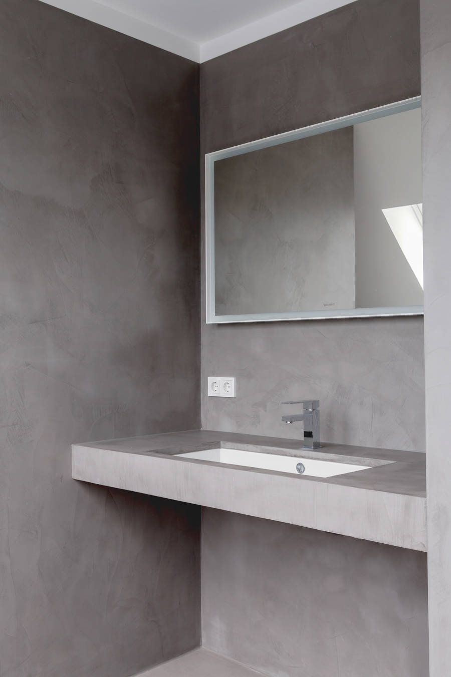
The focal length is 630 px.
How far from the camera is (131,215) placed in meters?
2.34

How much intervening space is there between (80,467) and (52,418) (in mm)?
190

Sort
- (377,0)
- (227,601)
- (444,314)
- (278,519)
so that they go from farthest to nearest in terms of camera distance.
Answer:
(227,601) → (377,0) → (278,519) → (444,314)

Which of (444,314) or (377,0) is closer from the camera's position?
(444,314)

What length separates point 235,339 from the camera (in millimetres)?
2480

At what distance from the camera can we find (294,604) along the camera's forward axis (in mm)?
2238

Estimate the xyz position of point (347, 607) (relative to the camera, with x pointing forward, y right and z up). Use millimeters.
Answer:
(2086, 402, -889)

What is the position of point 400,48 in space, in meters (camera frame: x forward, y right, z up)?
(2.00, 0.55, 0.92)

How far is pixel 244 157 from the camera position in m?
2.42

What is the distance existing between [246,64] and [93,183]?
0.78m

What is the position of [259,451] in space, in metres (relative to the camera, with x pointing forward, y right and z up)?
(2.13, 0.12, -0.38)

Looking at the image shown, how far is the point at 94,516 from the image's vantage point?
2.21 m

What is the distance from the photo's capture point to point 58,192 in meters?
2.11

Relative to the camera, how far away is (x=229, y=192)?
8.11ft

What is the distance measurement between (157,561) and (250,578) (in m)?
0.36

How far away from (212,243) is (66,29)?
91 centimetres

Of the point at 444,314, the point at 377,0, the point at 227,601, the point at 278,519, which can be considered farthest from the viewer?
the point at 227,601

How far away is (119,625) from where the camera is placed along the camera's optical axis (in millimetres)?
2262

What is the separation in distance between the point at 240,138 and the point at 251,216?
329mm

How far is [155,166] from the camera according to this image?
244cm

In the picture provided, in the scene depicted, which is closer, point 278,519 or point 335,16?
point 278,519

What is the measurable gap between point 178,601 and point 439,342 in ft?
5.59

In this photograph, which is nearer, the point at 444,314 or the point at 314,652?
the point at 444,314
